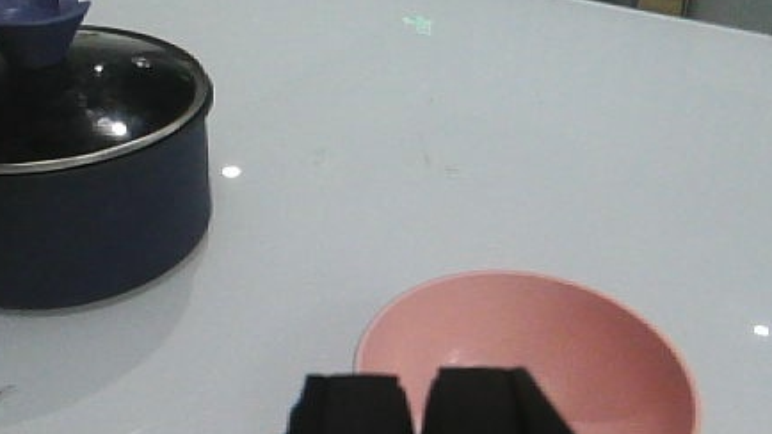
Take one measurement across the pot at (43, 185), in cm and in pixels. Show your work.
Real size ≈ 12.3 cm
Opposite edges: (22, 66), (22, 308)
Apparent size = 308 - 66 = 242 px
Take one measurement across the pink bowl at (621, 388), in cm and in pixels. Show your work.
Real size ≈ 13.2 cm
Opposite edges: (376, 318), (698, 420)
Apparent size = √((698 - 376)² + (420 - 318)²) = 338 px
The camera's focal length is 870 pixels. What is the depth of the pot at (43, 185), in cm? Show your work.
Distance from the camera = focal length · real size / apparent size = 870 · 12.3 / 242 = 44.2 cm
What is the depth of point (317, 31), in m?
0.805
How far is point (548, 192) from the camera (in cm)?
58.0
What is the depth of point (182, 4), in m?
0.841
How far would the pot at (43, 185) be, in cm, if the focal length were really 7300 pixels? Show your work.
Distance from the camera = focal length · real size / apparent size = 7300 · 12.3 / 242 = 371.0 cm
